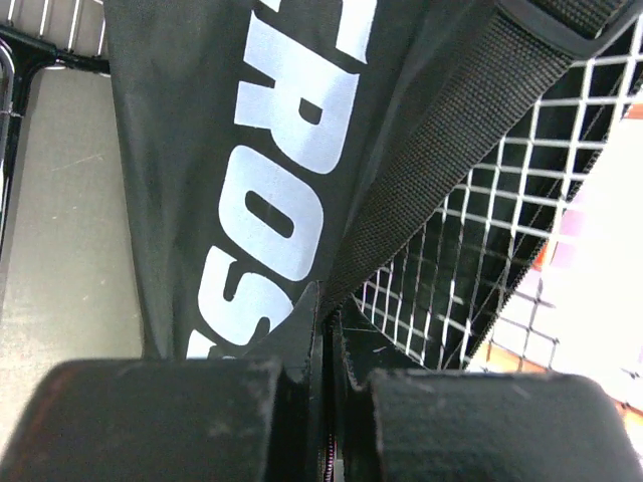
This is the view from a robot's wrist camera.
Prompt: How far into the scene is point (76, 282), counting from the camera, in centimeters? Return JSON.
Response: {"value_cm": 19}

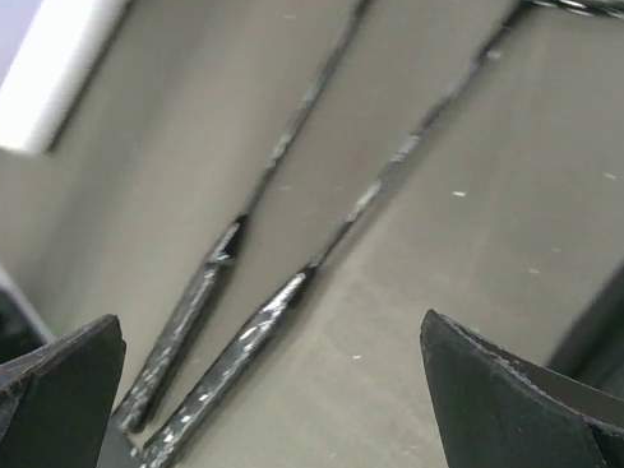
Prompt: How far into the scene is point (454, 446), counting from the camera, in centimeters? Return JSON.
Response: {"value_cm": 12}

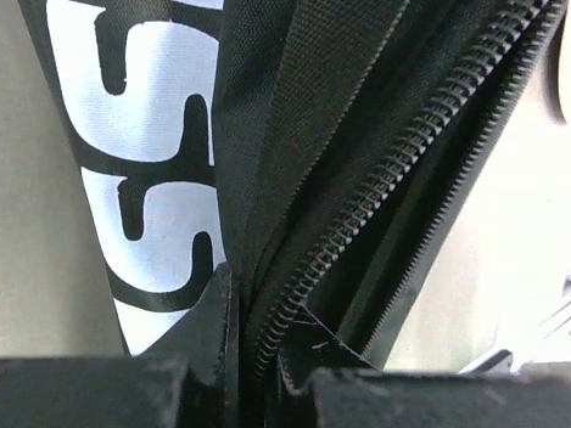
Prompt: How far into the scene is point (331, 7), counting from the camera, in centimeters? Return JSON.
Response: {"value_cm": 9}

